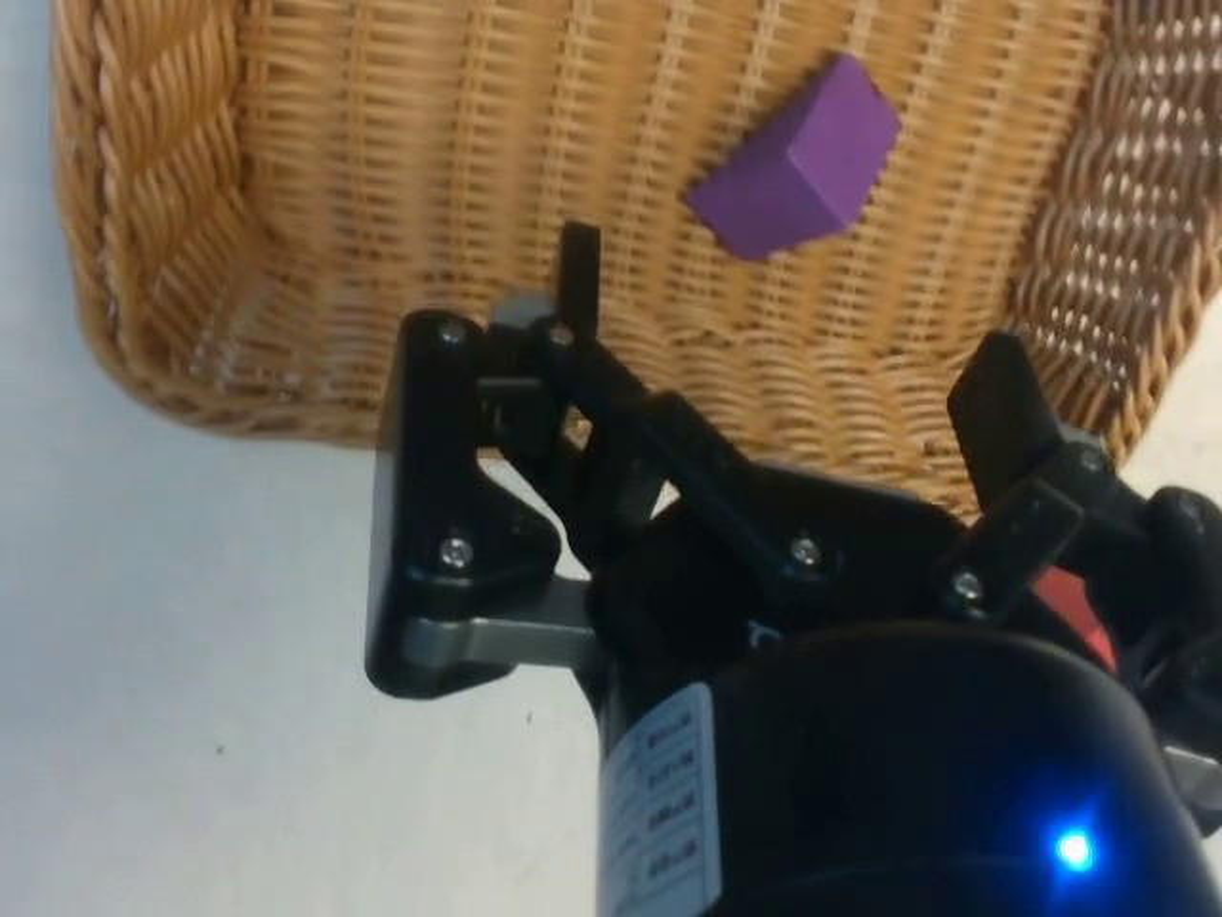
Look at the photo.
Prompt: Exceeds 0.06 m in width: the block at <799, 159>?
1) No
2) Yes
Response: 1

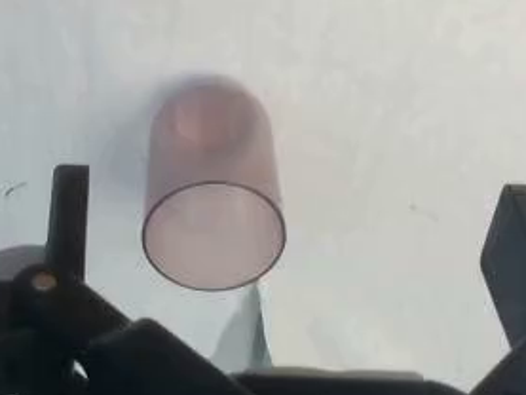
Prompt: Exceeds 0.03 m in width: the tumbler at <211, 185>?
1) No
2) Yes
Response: 2

